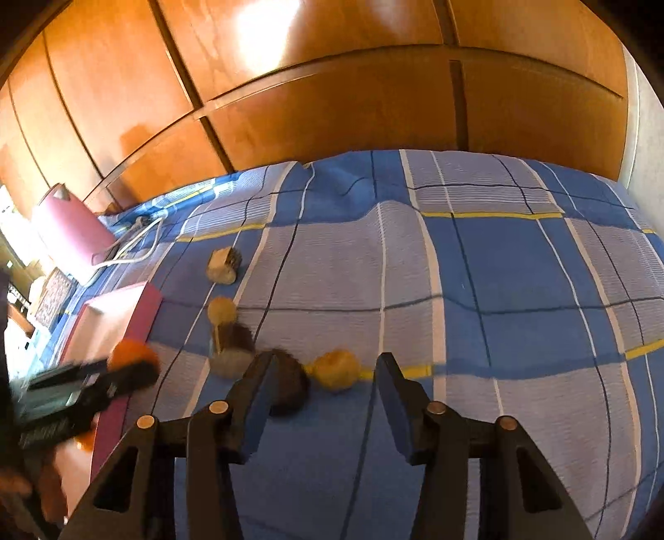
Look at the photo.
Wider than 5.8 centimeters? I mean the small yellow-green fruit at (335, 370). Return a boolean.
false

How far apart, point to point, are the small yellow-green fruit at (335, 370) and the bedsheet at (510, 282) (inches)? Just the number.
5.7

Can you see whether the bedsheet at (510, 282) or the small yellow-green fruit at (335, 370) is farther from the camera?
bedsheet

